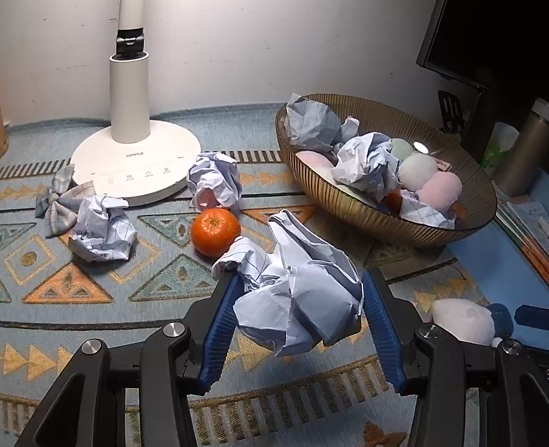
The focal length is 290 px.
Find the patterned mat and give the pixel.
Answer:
(19, 333)

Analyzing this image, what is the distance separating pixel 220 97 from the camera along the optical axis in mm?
382

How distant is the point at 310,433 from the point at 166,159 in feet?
0.93

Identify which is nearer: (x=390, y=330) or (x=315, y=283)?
(x=390, y=330)

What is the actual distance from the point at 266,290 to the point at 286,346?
22mm

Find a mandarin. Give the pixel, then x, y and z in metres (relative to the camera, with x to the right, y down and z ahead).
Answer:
[216,232], at (-0.045, 0.007, 0.221)

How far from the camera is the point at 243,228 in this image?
0.883 feet

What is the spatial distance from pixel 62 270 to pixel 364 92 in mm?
482

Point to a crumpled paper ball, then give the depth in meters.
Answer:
(303, 300), 0.097 meters

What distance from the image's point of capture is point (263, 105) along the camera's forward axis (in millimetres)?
407

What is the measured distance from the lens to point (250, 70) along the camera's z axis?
36.5 centimetres

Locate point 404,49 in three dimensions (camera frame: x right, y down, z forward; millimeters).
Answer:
(213, -288, 386)

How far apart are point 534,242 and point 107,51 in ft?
2.14

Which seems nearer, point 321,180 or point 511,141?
point 321,180

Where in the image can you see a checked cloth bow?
(59, 198)

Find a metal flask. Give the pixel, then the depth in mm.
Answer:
(531,144), 353 mm

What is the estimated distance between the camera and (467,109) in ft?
1.56

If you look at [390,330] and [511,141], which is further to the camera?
[511,141]

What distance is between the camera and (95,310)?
0.18m

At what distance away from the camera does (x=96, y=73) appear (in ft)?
0.98

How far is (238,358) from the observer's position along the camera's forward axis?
0.595ft

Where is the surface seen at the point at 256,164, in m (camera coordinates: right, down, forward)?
(-0.022, -0.071, 0.347)
